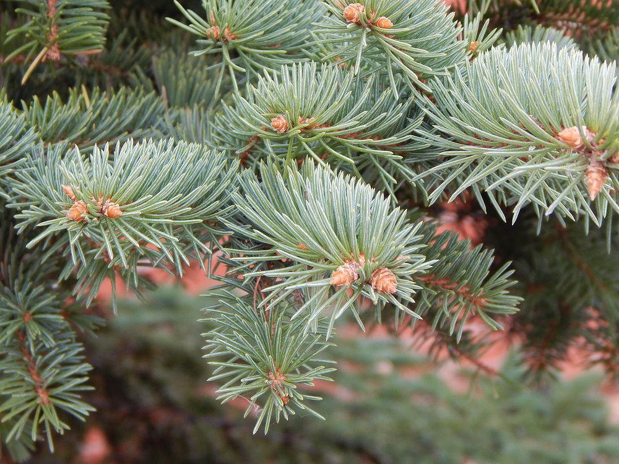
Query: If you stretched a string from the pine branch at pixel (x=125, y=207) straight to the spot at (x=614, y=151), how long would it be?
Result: The direct distance between the pine branch at pixel (x=125, y=207) and the spot at (x=614, y=151) works out to 4.9 inches.
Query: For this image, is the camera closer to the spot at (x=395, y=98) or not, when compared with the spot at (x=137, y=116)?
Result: yes
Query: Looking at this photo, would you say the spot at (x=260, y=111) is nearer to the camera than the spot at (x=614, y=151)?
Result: no
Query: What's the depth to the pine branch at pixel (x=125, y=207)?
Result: By my estimate, the pine branch at pixel (x=125, y=207) is 8.9 inches from the camera.
